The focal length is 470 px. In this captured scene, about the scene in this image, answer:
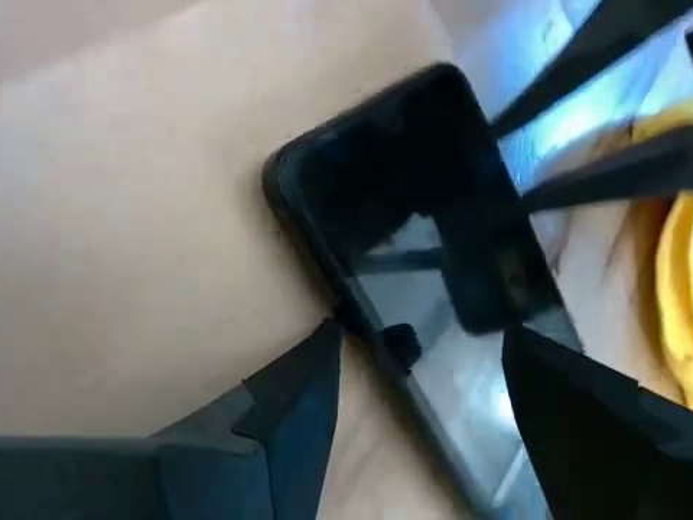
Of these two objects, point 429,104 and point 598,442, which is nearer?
point 598,442

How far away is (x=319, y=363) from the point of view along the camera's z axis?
0.271ft

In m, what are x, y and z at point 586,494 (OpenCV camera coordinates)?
(0.032, 0.032, 0.061)

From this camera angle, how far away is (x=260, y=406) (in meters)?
0.07

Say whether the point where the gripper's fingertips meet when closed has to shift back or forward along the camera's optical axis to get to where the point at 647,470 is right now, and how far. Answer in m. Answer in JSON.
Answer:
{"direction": "back", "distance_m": 0.060}

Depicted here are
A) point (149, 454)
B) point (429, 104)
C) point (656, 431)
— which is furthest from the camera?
point (429, 104)

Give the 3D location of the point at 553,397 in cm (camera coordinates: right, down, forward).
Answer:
(3.1, 2.1, 6.9)

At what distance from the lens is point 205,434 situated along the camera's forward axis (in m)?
0.06

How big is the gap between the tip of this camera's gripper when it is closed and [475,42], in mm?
105

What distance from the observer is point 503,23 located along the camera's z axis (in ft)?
0.54

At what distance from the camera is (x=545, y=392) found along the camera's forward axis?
7.1 cm

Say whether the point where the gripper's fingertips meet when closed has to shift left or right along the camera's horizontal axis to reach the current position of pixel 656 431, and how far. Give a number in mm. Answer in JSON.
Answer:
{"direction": "right", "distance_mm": 25}

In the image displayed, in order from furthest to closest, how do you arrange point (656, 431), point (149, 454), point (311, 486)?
1. point (311, 486)
2. point (656, 431)
3. point (149, 454)

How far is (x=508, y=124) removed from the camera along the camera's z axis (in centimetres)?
15.2

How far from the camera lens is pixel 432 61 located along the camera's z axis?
0.14 metres

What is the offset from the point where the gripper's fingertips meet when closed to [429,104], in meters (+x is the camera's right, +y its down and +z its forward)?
(0.008, -0.063, 0.018)

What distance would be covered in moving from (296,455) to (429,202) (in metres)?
0.08

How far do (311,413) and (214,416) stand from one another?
0.02 m

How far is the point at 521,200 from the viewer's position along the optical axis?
0.15 metres

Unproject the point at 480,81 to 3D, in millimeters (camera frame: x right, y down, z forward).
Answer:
(44, -58, 151)

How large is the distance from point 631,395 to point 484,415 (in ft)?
0.22

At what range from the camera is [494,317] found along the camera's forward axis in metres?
0.13

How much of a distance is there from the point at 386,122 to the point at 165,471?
10.0 cm

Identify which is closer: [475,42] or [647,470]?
[647,470]

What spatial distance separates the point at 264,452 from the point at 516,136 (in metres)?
0.14

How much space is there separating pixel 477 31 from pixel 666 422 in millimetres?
136

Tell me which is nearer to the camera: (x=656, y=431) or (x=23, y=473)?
(x=23, y=473)
